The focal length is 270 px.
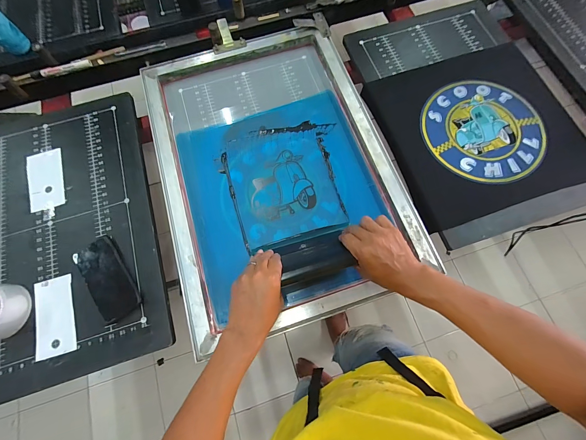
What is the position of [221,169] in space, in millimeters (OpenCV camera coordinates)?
(-157, -111, 586)

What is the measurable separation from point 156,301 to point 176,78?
1.744ft

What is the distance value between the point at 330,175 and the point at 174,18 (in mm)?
651

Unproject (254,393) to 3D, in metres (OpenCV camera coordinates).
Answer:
(-0.171, 0.777, 1.197)

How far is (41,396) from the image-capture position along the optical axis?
1299 millimetres

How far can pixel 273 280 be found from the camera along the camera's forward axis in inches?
15.05

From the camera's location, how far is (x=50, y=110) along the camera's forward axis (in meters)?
0.68

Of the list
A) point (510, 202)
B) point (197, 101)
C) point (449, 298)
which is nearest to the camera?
point (449, 298)

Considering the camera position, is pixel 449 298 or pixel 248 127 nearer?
pixel 449 298

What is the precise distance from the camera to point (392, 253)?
1.287 feet

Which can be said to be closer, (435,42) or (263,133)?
(263,133)

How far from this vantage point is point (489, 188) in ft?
1.86

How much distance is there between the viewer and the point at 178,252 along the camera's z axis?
0.51 metres

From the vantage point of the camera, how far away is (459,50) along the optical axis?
2.245 feet

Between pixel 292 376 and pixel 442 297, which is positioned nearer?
pixel 442 297

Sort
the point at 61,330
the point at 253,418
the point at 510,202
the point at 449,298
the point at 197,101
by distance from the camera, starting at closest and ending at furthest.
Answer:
the point at 449,298 → the point at 61,330 → the point at 510,202 → the point at 197,101 → the point at 253,418

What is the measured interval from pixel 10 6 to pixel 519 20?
57.43 inches

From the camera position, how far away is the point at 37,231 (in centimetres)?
55.3

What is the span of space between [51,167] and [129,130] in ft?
0.61

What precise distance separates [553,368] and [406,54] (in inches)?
27.86

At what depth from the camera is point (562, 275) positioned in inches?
52.36

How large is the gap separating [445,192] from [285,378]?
3.551 feet

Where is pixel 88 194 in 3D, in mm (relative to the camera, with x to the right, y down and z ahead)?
(-450, -56, 586)
